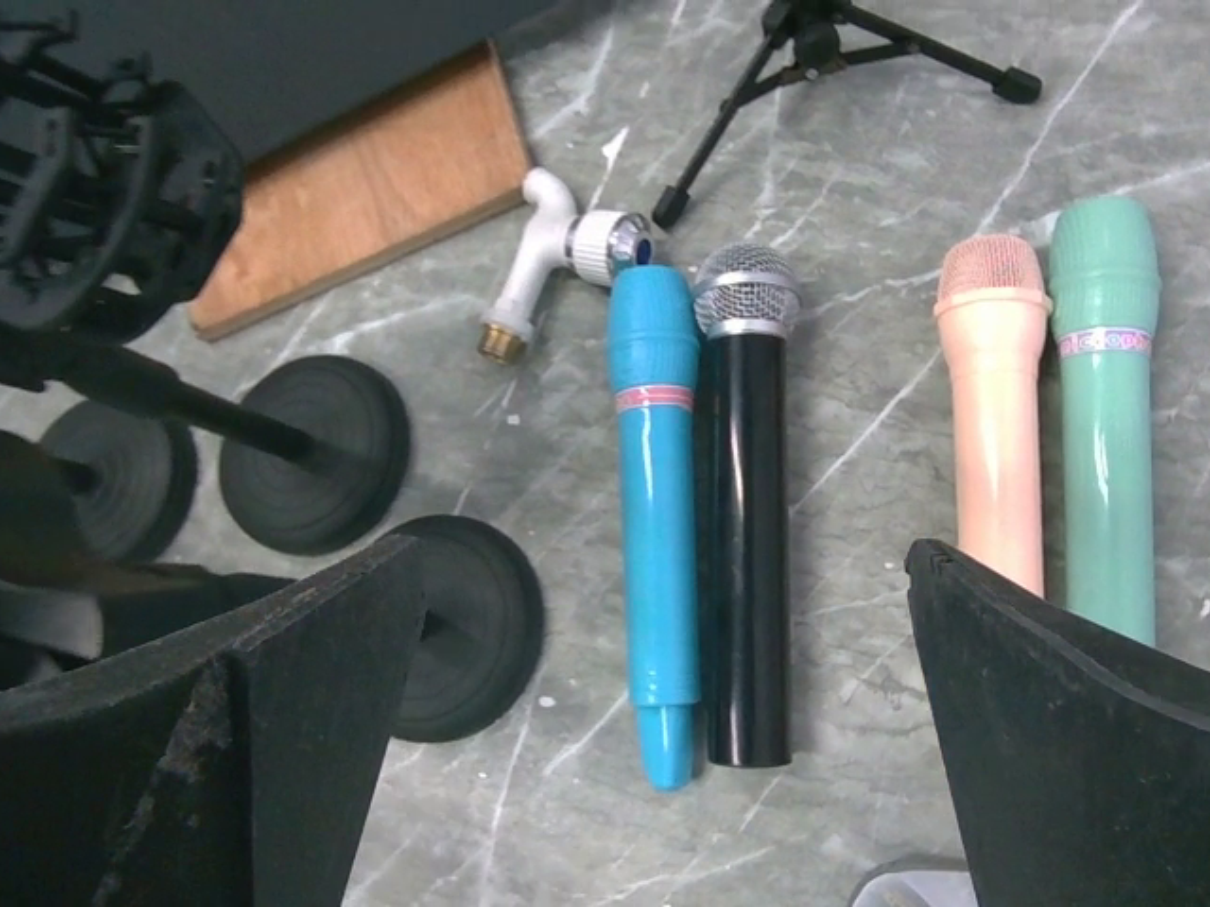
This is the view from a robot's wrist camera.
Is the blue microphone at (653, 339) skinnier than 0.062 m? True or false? true
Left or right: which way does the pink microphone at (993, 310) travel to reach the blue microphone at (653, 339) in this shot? left
